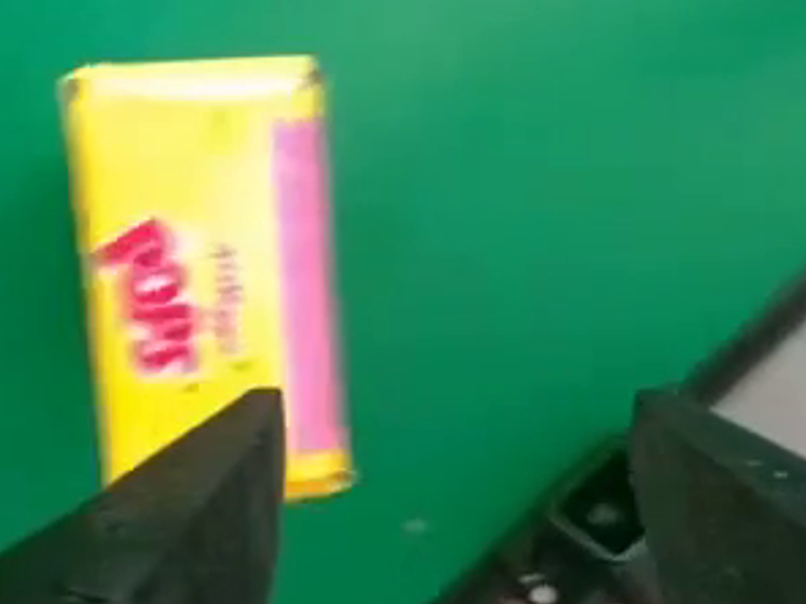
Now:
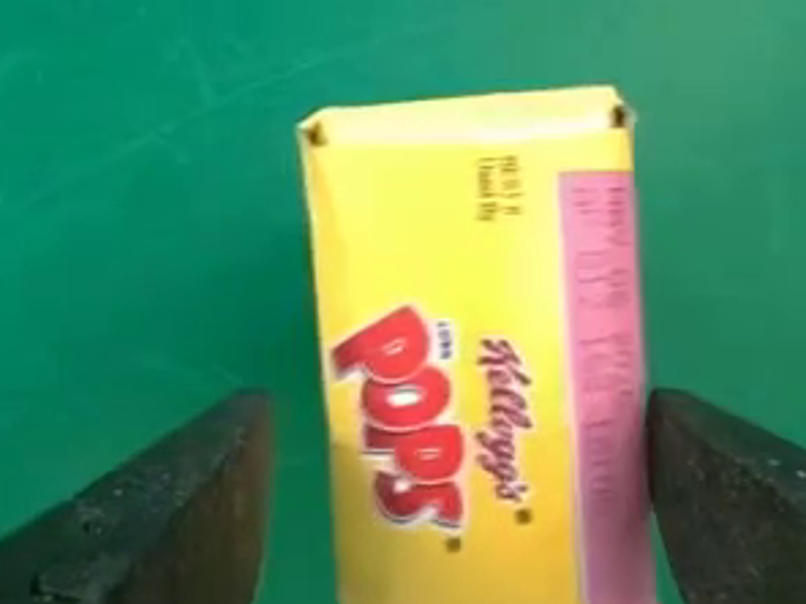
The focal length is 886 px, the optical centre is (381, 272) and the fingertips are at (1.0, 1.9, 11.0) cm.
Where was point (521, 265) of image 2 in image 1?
[240, 187]
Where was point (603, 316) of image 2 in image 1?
[301, 223]
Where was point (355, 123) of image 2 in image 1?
[110, 79]
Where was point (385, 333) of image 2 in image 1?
[136, 238]
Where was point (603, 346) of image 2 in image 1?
[301, 243]
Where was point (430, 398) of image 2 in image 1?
[171, 285]
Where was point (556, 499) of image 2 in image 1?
[269, 352]
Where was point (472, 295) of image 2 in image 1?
[203, 209]
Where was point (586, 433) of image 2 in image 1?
[290, 306]
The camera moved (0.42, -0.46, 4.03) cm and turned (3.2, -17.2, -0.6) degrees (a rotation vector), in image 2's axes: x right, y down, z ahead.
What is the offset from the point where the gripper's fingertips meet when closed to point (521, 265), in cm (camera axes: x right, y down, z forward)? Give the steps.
In image 1: (240, 187)
Lens distortion: small
With the camera's turn undone = (240, 187) rotated by (-3.2, 17.2, 0.6) degrees = (509, 237)
Parallax in y = 237 − 265 = -28 px
Pixels from centre = 237 − 272 = -35 px
Depth = (focal length × move down − pixels from centre × move ahead) / parallax = (886 × (-0.46) − (-35) × 4.03) / (-28) = (-407.56 − (-141.05)) / (-28) = -266.51 / (-28) = 9.5 cm
Right of the camera = (x − centre x) × depth / focal length = (521 − 381) × 9.5 / 886 = 1.5 cm
Down from the camera = (y − centre y) × depth / focal length = (265 − 272) × 9.5 / 886 = -0.1 cm
From the fingertips = (right, down, depth) − fingertips = (1.5, -0.1, 9.5) − (1.0, 1.9, 11.0) = (0.5, -2.0, -1.5) cm
Would the fingertips close on that exact spot? no
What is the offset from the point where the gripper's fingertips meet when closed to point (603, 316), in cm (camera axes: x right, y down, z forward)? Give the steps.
In image 1: (301, 223)
Lens distortion: small
With the camera's turn undone = (301, 223) rotated by (-3.2, 17.2, 0.6) degrees = (570, 273)
Parallax in y = 273 − 316 = -43 px
Pixels from centre = 273 − 272 = 1 px
Depth = (focal length × move down − pixels from centre × move ahead) / parallax = (886 × (-0.46) − 1 × 4.03) / (-43) = (-407.56 − 4.03) / (-43) = -411.59 / (-43) = 9.6 cm
Right of the camera = (x − centre x) × depth / focal length = (603 − 381) × 9.6 / 886 = 2.4 cm
Down from the camera = (y − centre y) × depth / focal length = (316 − 272) × 9.6 / 886 = 0.5 cm
From the fingertips = (right, down, depth) − fingertips = (2.4, 0.5, 9.6) − (1.0, 1.9, 11.0) = (1.4, -1.4, -1.4) cm
Would the fingertips close on that exact spot? no
